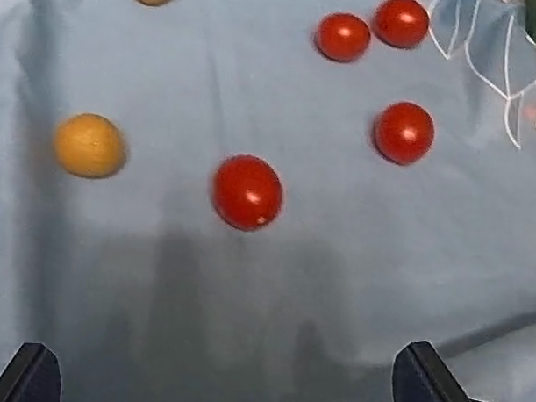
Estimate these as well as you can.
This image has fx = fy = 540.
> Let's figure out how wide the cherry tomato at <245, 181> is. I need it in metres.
0.026 m
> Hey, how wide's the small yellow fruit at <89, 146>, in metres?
0.028 m
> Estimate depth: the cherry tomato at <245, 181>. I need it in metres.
0.198 m
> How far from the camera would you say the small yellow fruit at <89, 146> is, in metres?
0.198 m
